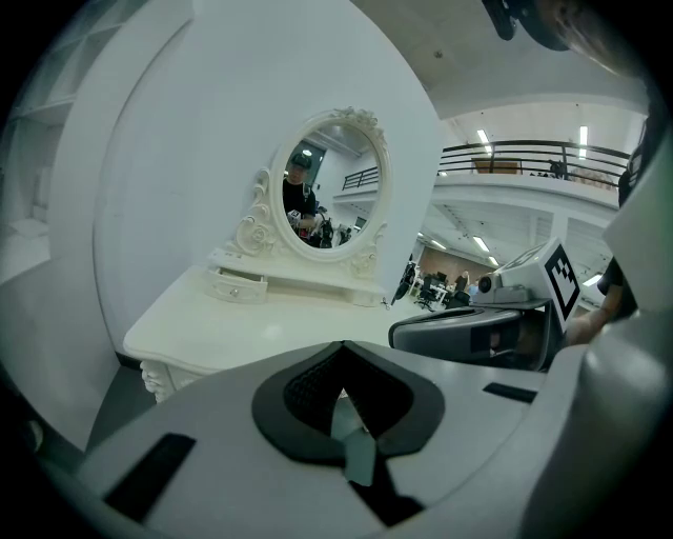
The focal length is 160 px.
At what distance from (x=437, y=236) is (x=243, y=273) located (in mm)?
5610

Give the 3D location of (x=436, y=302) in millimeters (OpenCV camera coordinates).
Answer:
(3216, 1141, 4607)

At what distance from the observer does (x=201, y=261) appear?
503mm

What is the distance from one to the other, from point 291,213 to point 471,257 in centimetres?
615.1

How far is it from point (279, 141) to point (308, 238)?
0.407m

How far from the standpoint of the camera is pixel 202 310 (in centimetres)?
32.6

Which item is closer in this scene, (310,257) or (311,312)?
(311,312)

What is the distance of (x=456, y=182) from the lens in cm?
225.6

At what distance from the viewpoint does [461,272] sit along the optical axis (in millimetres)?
4786

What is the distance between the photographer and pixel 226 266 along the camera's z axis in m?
0.427

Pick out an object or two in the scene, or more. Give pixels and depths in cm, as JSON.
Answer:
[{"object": "drawer", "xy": [237, 283], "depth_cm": 40.6}]

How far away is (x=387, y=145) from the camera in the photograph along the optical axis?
25.19 inches

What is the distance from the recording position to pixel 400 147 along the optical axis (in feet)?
2.234

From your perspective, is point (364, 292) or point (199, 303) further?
point (364, 292)

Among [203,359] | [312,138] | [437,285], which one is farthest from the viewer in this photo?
[437,285]

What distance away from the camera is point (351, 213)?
2.374ft

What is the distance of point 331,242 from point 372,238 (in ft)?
0.698

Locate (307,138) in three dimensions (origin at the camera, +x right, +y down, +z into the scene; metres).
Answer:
(-0.120, -0.514, 0.524)
